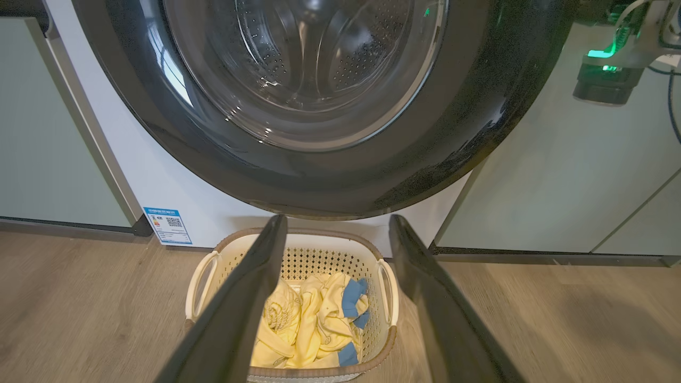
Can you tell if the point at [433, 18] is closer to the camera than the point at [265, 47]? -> Yes.
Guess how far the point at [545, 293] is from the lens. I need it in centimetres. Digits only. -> 61.6
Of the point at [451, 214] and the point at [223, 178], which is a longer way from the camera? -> point at [451, 214]
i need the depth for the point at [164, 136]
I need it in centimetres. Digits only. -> 35.6
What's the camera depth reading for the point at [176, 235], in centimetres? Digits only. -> 54.7
